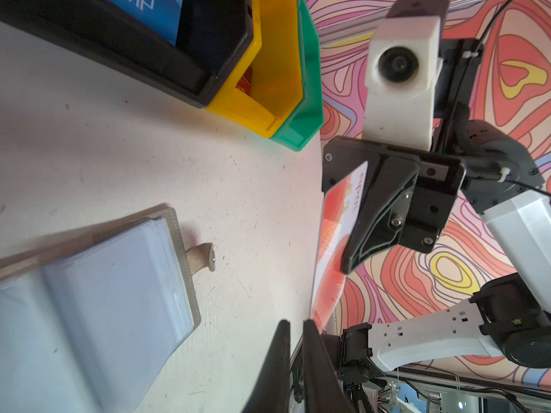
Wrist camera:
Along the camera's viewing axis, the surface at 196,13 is 7 inches out.
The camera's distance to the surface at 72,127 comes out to 6 inches.
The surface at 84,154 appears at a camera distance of 6 inches.
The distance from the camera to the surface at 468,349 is 12 inches.
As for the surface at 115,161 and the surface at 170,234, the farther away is the surface at 170,234.
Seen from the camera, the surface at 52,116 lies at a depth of 5 inches.
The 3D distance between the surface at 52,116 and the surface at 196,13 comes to 5 inches.
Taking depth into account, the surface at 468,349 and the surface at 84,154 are 19 inches apart.
